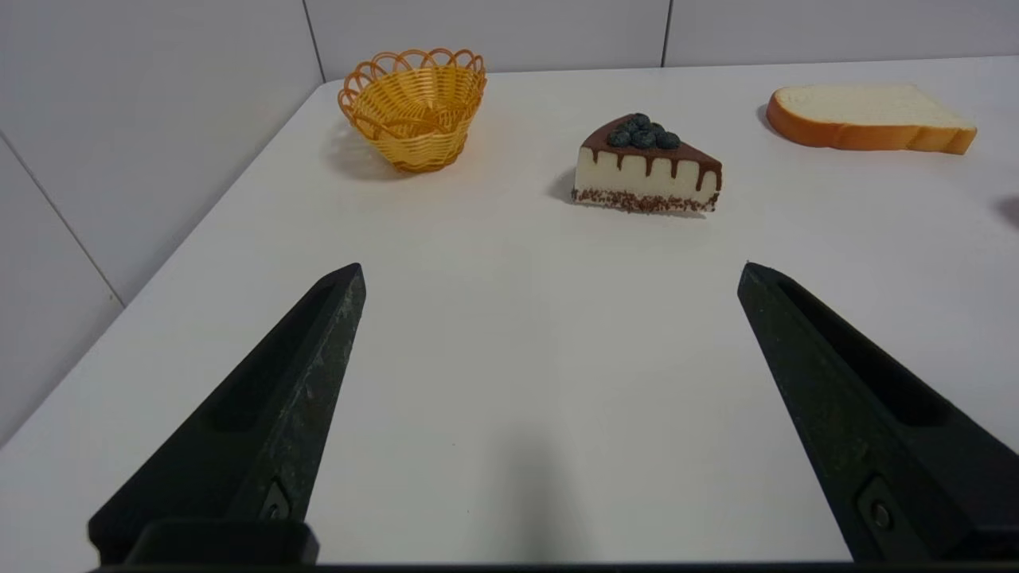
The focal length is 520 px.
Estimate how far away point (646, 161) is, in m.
0.33
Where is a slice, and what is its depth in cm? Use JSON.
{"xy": [868, 118], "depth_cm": 41.5}
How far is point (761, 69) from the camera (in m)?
0.57
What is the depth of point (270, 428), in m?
0.07
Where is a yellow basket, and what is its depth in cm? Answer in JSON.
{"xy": [408, 104], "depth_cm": 48.6}
